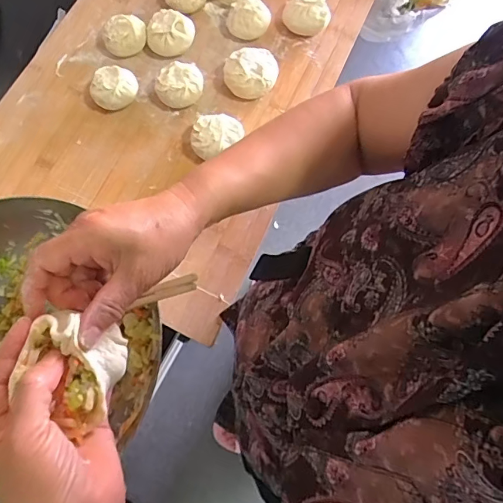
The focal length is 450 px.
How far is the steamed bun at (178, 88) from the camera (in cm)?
59.8
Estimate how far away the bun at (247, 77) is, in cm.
60.2
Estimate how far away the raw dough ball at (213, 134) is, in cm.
57.1
